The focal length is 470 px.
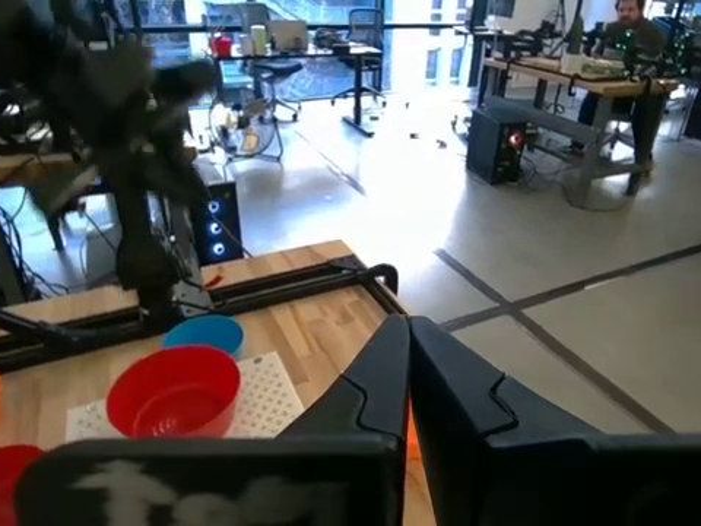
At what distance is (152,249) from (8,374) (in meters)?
0.279

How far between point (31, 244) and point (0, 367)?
2448 mm

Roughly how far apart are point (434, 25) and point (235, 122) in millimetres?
2608

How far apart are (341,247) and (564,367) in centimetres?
134.4

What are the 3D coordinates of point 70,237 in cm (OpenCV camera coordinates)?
(-164.9, -15.1, 287.7)

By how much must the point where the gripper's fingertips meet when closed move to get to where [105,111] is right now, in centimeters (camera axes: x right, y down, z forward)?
(-20.7, -13.7, 27.1)

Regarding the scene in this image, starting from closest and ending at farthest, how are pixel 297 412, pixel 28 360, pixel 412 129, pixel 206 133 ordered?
pixel 297 412, pixel 28 360, pixel 206 133, pixel 412 129

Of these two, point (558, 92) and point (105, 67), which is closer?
point (105, 67)

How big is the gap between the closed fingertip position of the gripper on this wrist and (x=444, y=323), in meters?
2.139

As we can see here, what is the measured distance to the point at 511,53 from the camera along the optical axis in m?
3.585

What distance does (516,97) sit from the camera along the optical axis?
4.112m

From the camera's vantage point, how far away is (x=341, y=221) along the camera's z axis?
3151mm

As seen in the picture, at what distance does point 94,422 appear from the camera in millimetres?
473

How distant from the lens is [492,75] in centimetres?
388.8

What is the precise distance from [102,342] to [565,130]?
339.7 centimetres

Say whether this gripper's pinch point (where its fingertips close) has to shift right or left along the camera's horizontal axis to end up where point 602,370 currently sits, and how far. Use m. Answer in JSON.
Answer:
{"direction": "right", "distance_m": 1.030}

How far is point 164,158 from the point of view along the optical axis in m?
0.433

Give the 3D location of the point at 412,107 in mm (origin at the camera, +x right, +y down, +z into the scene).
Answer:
(750, -1866, 5671)

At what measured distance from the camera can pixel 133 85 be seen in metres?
0.378

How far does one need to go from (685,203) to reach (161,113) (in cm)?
402.4

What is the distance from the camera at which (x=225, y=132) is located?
4304mm

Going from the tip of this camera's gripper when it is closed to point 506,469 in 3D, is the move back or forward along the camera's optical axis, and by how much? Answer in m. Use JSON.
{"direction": "back", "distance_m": 0.054}

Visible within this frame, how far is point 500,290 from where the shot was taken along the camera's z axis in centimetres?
242.2

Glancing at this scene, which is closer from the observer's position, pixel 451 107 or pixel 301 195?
pixel 301 195

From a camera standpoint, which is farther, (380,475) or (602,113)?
(602,113)

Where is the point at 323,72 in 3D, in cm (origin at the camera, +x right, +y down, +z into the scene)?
(-28.6, -205.7, 514.0)

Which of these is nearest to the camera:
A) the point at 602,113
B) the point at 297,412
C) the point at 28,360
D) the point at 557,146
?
the point at 297,412
